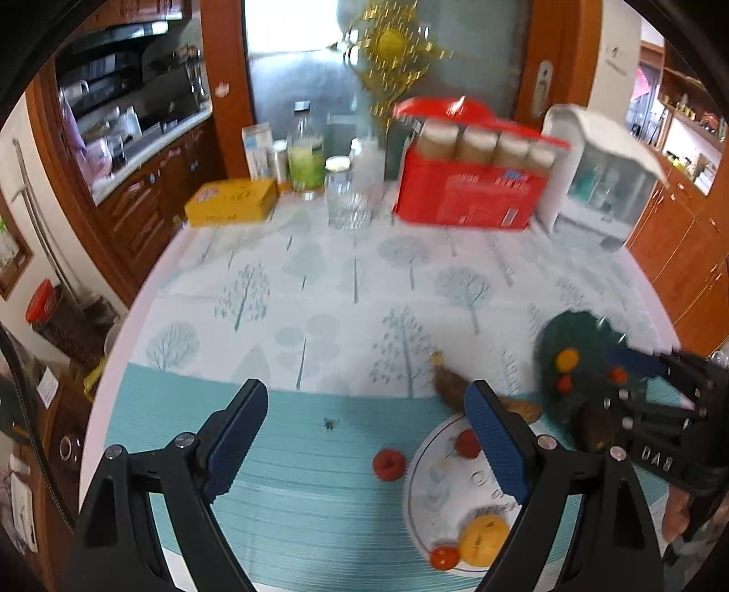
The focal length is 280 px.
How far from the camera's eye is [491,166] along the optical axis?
374 millimetres

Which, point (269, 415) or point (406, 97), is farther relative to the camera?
point (406, 97)

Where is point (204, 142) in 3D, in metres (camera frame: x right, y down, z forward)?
(-1.083, -1.137, 1.447)

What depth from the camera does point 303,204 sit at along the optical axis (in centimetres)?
53.3

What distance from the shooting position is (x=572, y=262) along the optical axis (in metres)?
0.455

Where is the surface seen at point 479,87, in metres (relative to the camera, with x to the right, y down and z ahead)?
(0.257, -0.491, 0.437)

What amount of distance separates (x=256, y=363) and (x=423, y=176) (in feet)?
1.185

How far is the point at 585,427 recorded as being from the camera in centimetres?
22.1

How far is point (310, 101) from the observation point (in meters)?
0.483

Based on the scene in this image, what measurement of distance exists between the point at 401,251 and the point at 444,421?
0.903 ft

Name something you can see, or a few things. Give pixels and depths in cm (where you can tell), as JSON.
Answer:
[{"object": "cloth", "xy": [319, 486], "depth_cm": 23.7}, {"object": "glass jar", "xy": [346, 196]}, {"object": "white plate", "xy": [424, 483], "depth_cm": 23.9}]

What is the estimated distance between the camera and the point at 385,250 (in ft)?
1.465

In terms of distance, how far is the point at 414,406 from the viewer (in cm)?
29.2

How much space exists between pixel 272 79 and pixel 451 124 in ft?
1.330

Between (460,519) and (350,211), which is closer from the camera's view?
(460,519)

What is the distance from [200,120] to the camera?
132.4 cm

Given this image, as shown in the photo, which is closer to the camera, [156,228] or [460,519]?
[460,519]

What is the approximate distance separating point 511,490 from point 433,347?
27.8cm
